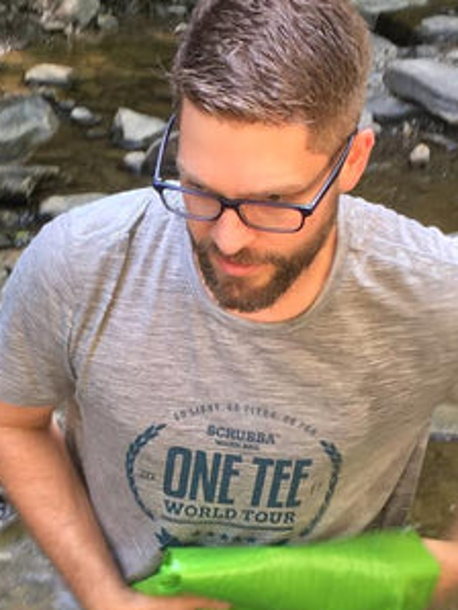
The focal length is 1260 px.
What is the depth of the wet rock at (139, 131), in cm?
846.9
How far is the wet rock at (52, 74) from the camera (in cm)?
935.9
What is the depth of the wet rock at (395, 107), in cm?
877.3
